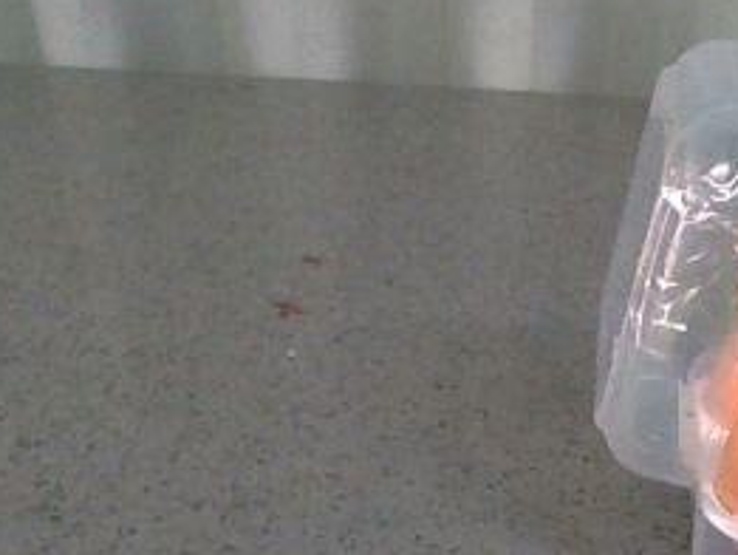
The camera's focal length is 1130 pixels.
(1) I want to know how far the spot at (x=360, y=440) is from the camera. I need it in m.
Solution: approx. 0.381 m
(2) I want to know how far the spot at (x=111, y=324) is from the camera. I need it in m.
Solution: approx. 0.465 m
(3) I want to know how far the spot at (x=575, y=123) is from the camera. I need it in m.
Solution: approx. 0.714 m
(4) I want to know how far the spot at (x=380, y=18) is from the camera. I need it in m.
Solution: approx. 0.772 m
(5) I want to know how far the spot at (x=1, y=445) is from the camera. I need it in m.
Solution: approx. 0.384 m
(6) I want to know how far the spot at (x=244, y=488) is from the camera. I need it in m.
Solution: approx. 0.357 m
